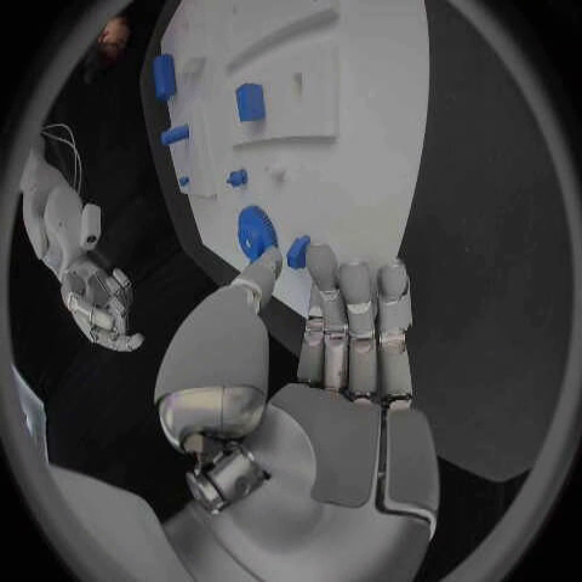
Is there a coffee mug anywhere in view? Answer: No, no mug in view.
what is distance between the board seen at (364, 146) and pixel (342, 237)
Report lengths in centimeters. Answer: 5.8 centimeters
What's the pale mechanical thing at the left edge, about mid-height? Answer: It's another robot hand and forearm, with its fingers curled.
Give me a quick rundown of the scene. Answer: A grey robot hand reaches over a white surface holding several blue parts, with its thumb near a round blue one. A second robot hand is off to the left, and the surroundings are mostly dark. The view is framed by a dark circular border.
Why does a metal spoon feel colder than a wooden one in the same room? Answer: Metal conducts heat away from your skin faster than wood does, so it feels colder at the same temperature.
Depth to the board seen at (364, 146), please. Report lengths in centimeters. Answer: 8.2 centimeters
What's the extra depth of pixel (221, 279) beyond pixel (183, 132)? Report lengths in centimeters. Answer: 24.9 centimeters
